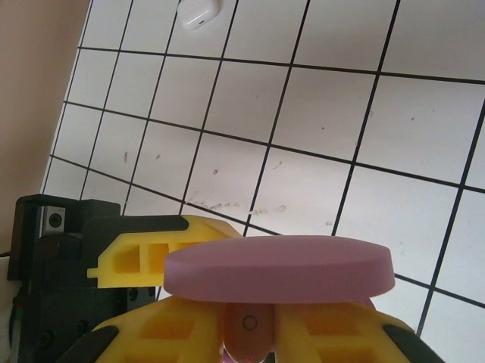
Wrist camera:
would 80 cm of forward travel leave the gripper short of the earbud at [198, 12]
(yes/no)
No
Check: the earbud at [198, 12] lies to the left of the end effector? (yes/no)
Yes
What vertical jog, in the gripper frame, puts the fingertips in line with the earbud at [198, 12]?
10.2 cm up
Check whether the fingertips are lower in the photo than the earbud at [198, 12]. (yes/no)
Yes
